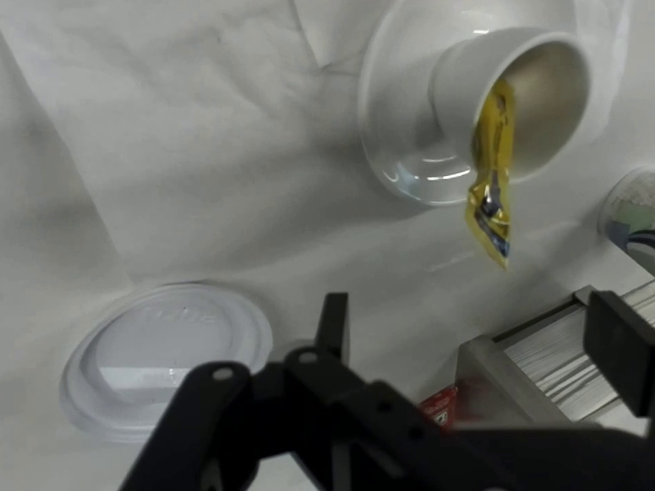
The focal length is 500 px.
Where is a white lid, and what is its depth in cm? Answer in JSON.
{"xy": [176, 341], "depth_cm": 24.1}
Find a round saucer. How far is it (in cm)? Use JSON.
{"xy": [391, 116], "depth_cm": 22.2}
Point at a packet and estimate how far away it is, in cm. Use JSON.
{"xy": [495, 161], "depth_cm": 19.1}
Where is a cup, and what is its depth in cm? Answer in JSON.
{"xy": [467, 88], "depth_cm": 19.7}
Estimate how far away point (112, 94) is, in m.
0.17
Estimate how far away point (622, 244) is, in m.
0.37
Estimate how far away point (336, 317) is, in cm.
13.9
